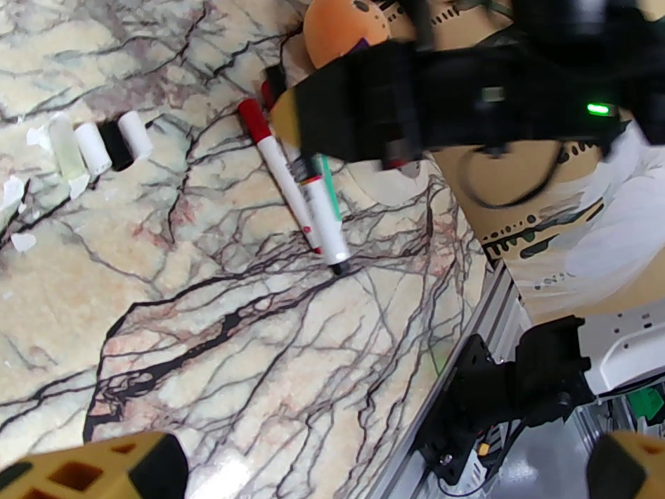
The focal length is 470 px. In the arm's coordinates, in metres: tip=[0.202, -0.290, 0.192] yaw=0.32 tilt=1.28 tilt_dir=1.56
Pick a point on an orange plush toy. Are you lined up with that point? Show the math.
Orange plush toy: at (344, 22)
Going straight down, the gripper lands at: (107, 470)
Error right in the picture ≈ 0.071 m
Error up in the picture ≈ 0.423 m
Picture right, in the arm's axes = (cos(yaw), sin(yaw)) = (cos(0.32), sin(0.32)) = (0.949, 0.315)
Picture up, in the arm's axes = (-sin(yaw), cos(yaw)) = (-0.315, 0.949)
Move = error right · picture right + error up · picture up = 0.071 · (0.949, 0.315) + 0.423 · (-0.315, 0.949) = (-0.066, 0.424) m
Goal = tip + move = (0.202, -0.290) + (-0.066, 0.424) = (0.136, 0.134) m
Length of the move = √((-0.066)² + 0.424²) = 0.429 m
Lined up (within 0.02 m)? 0.429 ≥ 0.02, so no
